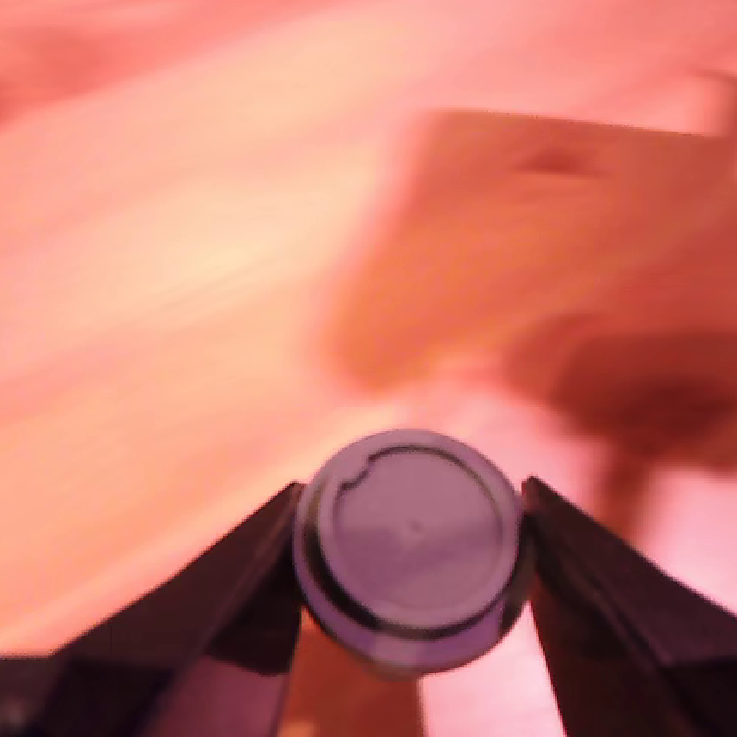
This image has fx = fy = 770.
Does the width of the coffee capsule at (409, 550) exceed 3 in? no
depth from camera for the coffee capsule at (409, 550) Roughly 0.108 m.
